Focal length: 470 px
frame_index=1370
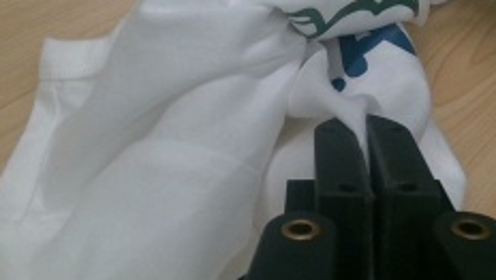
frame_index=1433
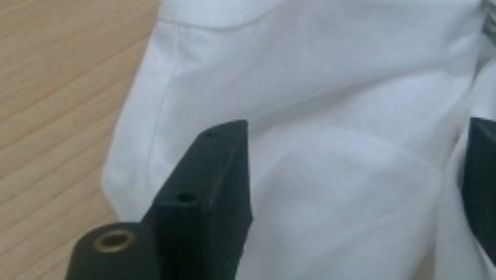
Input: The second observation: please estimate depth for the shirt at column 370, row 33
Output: The camera is 13.6cm from the shirt at column 370, row 33.
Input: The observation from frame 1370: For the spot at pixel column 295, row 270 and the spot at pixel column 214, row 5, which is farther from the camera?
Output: The spot at pixel column 214, row 5 is farther.
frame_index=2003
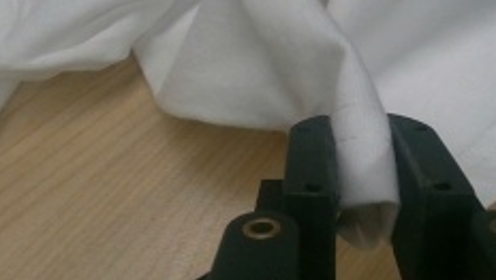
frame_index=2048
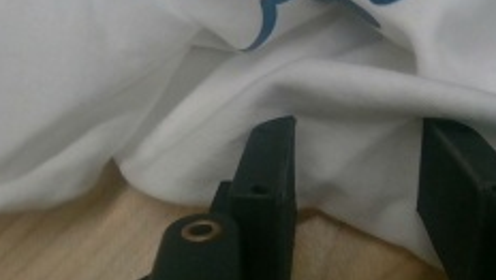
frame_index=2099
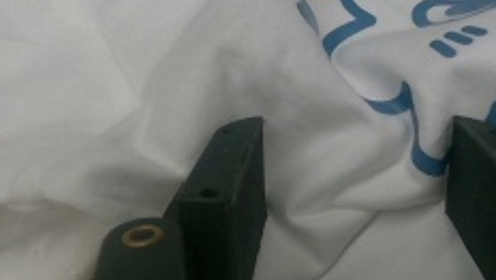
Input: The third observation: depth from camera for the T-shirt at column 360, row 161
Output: Its depth is about 9.0cm.
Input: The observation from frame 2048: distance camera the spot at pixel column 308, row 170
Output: The camera is 10.2cm from the spot at pixel column 308, row 170.
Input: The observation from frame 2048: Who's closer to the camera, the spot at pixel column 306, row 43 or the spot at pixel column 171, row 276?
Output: The spot at pixel column 171, row 276 is nearer.
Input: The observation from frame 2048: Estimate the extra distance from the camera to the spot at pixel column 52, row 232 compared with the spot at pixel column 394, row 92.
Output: 3.2cm more distance.
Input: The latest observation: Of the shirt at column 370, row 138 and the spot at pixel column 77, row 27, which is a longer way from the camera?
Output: My answer is the spot at pixel column 77, row 27.
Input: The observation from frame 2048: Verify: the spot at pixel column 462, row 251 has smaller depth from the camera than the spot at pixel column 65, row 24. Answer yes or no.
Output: Yes
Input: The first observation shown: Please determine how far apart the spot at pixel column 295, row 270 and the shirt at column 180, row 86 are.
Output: It's about 9.1cm.
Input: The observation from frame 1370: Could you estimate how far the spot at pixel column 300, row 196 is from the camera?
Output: Estimated at 9.0cm.
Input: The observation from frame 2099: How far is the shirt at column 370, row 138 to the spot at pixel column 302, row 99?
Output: approx 1.6cm
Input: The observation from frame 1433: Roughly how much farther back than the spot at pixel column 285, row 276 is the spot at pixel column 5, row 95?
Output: About 6.8cm further away.
